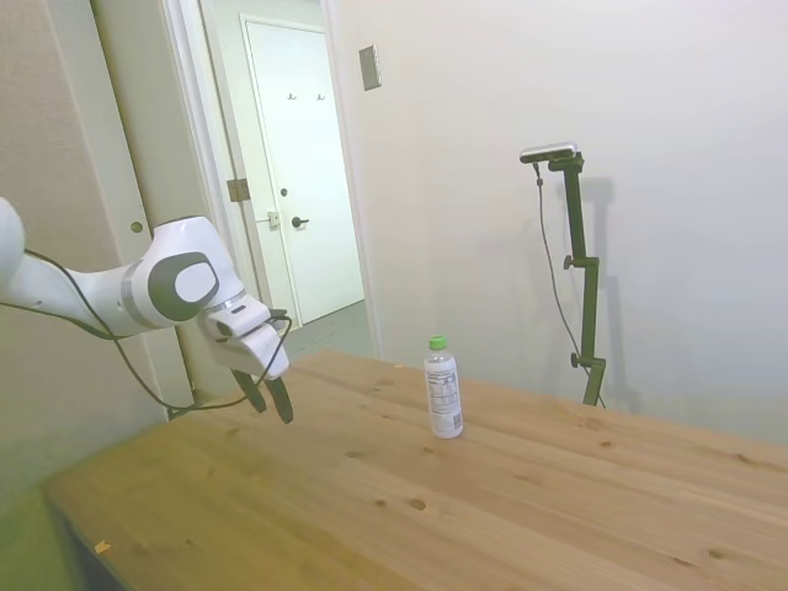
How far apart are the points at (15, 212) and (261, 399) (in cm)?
47.5
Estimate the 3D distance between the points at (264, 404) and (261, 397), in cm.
1.4
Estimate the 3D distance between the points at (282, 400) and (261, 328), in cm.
13.5
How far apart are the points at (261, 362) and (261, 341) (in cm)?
3.0
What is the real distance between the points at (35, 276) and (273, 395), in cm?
34.7
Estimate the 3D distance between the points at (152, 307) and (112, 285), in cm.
7.4
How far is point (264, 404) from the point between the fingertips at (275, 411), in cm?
4.1
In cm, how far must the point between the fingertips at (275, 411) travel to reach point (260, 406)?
4.1
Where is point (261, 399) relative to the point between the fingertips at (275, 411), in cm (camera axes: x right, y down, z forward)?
-3.0, -1.5, 2.7
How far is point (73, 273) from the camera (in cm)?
63.0
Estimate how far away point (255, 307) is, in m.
0.71
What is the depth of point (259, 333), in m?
0.70
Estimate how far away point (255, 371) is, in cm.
73.2
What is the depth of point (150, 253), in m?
0.64
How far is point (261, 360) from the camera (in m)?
0.69
